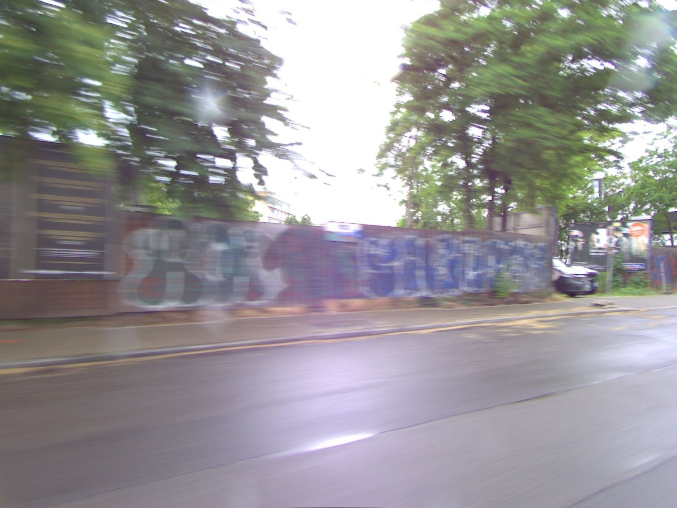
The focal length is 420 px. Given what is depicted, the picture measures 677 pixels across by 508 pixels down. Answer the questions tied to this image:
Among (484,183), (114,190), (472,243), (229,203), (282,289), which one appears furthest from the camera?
(484,183)

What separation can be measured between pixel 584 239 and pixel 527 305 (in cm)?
1381

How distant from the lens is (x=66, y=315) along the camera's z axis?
8.07 meters

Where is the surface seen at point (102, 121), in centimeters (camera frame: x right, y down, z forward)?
(-384, -207, 678)

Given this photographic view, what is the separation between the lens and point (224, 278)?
990 centimetres

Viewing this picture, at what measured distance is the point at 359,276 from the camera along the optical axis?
39.0 ft

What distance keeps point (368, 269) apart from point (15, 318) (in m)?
8.13

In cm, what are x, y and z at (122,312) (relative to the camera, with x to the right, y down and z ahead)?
(-447, 117, 862)

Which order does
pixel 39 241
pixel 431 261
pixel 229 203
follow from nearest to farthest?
pixel 39 241
pixel 229 203
pixel 431 261

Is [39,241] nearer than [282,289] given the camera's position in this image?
Yes

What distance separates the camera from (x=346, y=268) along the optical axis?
1166 centimetres

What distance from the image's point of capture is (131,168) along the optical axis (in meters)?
7.70

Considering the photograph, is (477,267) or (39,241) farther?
(477,267)

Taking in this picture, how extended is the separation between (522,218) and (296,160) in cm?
1097

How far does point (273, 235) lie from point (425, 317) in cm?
418

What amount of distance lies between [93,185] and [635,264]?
23780 mm

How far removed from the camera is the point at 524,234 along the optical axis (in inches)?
612

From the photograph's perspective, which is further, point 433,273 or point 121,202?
point 433,273

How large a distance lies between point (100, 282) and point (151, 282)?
3.17 ft

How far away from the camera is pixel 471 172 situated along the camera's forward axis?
13968mm

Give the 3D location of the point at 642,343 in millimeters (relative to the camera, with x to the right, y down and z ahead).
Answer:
(5311, 1500, 7282)

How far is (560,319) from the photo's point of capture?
9.64 m

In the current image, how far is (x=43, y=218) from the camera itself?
805cm
